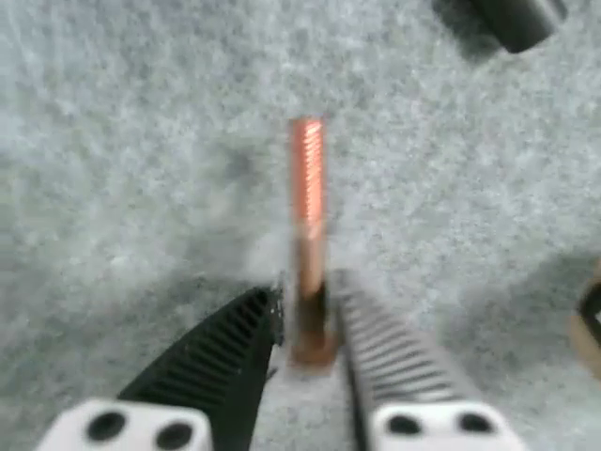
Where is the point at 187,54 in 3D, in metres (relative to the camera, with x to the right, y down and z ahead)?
(-0.032, -0.049, 0.122)

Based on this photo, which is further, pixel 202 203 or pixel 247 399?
pixel 202 203

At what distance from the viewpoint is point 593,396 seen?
205mm

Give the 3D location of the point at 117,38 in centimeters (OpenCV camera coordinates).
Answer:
(-5.1, -5.2, 11.8)

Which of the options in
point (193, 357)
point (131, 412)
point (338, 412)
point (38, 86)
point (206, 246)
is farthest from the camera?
point (338, 412)

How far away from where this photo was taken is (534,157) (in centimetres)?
14.8

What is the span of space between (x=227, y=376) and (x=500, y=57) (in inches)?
4.81

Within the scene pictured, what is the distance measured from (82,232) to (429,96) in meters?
0.121

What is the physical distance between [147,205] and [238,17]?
2.53 inches

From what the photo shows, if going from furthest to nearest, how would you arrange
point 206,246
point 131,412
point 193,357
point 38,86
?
point 206,246 > point 38,86 > point 193,357 > point 131,412

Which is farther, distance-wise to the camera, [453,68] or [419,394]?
[453,68]

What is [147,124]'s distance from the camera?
12.9 cm

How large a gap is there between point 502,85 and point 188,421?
13.1 centimetres

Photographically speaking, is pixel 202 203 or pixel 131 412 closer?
pixel 131 412

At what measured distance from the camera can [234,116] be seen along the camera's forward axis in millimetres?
130

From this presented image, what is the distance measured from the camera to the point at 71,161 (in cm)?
13.1

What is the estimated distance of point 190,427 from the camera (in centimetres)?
7.3

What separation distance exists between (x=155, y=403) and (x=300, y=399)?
115mm

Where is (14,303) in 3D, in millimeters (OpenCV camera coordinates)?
(-100, 28, 149)

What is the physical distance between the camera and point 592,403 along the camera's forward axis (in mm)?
207

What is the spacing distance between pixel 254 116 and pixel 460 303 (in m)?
0.110

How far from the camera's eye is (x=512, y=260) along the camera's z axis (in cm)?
16.5

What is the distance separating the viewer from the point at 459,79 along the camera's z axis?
0.439ft
